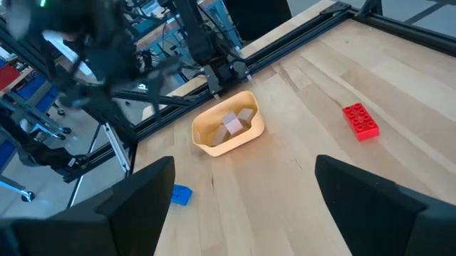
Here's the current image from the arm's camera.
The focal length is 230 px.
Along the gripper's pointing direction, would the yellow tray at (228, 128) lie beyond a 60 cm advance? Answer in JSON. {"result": false}
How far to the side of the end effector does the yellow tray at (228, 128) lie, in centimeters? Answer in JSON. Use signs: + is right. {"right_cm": -0.8}
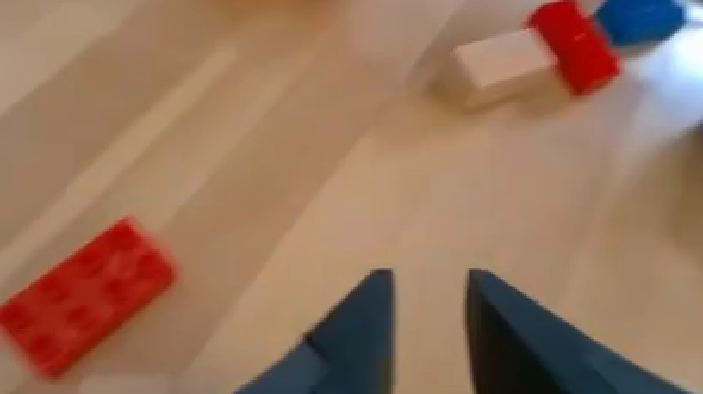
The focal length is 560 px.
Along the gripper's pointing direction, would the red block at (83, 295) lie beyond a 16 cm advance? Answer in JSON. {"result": false}
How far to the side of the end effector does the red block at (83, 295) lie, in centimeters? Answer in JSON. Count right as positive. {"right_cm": -12.7}
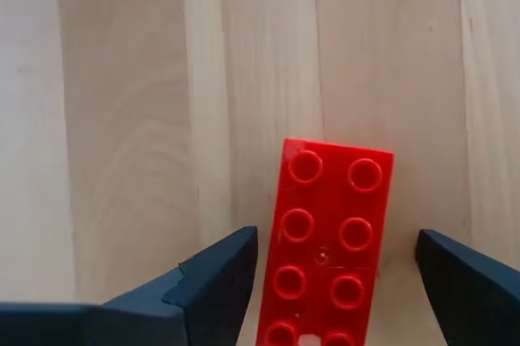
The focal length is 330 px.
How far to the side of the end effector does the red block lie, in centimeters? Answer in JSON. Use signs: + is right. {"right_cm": -0.4}
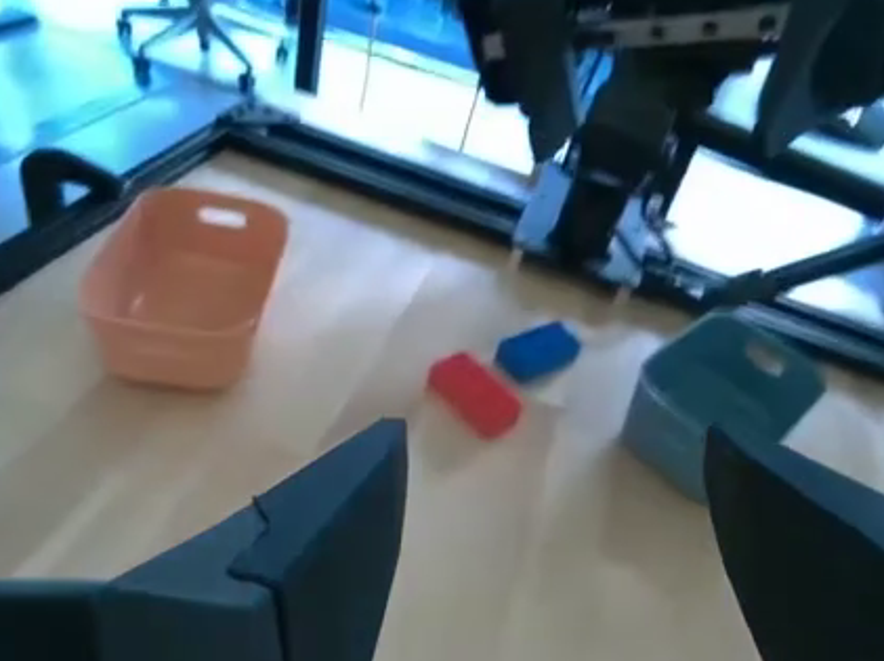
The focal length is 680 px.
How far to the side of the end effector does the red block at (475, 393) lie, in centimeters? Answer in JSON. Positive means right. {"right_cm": -2.3}
